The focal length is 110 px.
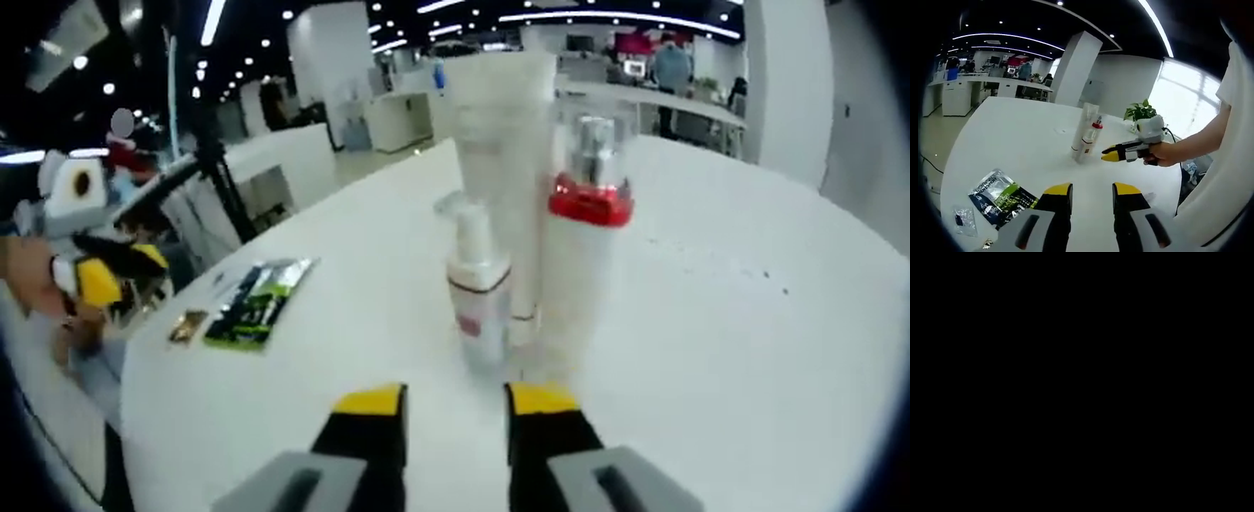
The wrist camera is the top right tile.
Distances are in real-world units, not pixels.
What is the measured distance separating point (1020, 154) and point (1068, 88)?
8.289ft

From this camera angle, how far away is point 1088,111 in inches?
12.20

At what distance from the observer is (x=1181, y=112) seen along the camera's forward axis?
5.701 feet

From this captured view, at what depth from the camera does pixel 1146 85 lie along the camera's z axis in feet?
7.379

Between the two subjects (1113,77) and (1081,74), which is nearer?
(1081,74)

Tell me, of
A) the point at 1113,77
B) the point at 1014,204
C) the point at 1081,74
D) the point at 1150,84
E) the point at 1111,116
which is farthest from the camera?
the point at 1113,77

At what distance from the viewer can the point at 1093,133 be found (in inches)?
12.94

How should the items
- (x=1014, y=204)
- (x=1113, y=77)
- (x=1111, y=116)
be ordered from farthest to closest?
(x=1113, y=77) > (x=1111, y=116) > (x=1014, y=204)

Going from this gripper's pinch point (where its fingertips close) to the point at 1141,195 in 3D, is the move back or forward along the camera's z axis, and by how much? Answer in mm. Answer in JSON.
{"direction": "back", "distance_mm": 49}

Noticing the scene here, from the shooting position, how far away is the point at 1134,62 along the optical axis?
2.411m

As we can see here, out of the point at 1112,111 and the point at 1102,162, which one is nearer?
the point at 1102,162

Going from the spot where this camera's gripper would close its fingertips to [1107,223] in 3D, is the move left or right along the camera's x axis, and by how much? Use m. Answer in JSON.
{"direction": "right", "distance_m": 0.038}

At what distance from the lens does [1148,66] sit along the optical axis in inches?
84.70

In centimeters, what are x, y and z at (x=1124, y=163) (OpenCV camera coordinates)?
(14.0, 13.0, 44.6)

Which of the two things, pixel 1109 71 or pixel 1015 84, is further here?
pixel 1109 71

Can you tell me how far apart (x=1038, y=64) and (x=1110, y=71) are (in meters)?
4.011

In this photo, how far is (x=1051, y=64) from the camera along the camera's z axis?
483.3 centimetres

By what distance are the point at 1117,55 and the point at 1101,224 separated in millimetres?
3724

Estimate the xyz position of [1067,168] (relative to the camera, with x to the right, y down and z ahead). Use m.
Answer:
(-0.068, 0.101, 0.302)

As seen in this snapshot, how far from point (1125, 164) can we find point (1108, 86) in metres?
2.983

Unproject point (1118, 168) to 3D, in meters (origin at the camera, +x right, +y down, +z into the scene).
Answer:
(0.105, 0.135, 0.395)

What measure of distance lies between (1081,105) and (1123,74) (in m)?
1.651

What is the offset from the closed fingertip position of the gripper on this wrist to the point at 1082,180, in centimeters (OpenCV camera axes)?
(-2.0, 7.7, 15.6)

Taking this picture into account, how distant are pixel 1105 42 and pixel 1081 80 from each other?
4.943 feet

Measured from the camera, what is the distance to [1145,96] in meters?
2.295

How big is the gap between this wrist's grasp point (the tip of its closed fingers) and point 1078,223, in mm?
134

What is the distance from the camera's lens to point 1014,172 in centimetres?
20.2
